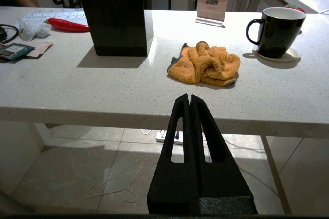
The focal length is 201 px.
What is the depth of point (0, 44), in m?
0.520
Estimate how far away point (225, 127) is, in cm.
35.6
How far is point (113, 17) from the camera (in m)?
0.436
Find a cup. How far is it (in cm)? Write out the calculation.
Pixel: (277, 29)
Endpoints: (256, 19), (294, 41)
Span in pixels = sqrt((294 - 256)**2 + (41 - 19)**2) = 44 px
Physical span ~ 10.3 cm
Distance from the camera = focal length * physical span / span in pixels = 201 * 10.3 / 44 = 47.1 cm
